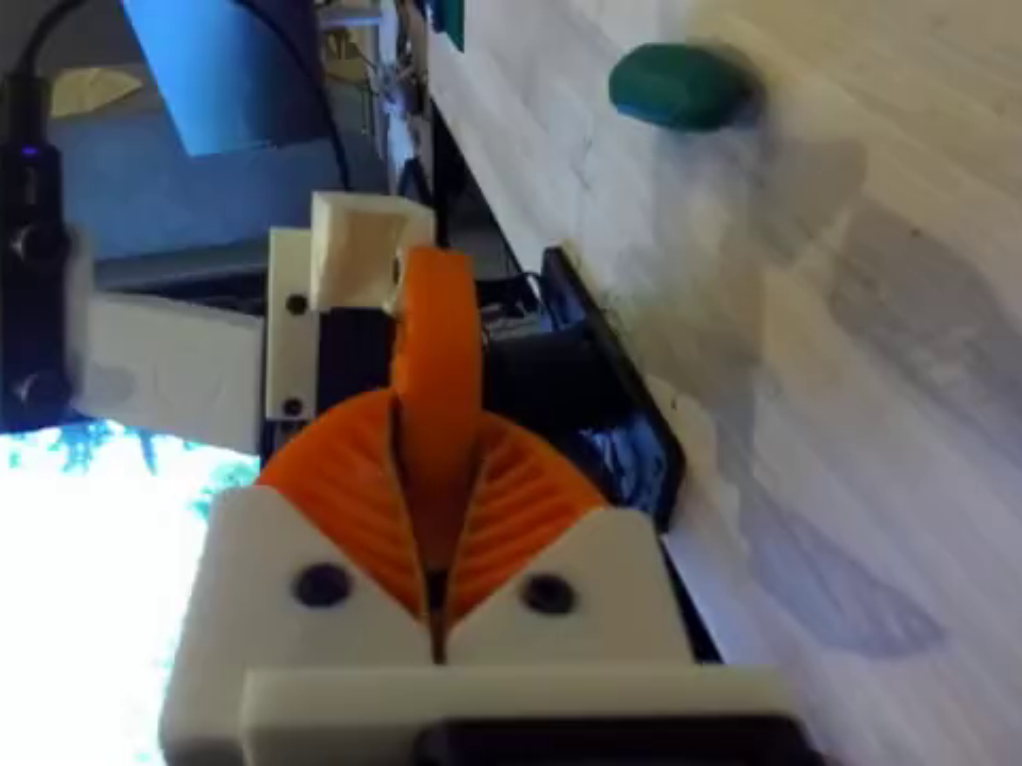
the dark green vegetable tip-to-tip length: 6.4 cm
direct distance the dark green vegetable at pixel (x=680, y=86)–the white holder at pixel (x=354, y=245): 13.9 cm
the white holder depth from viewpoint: 27.5 cm
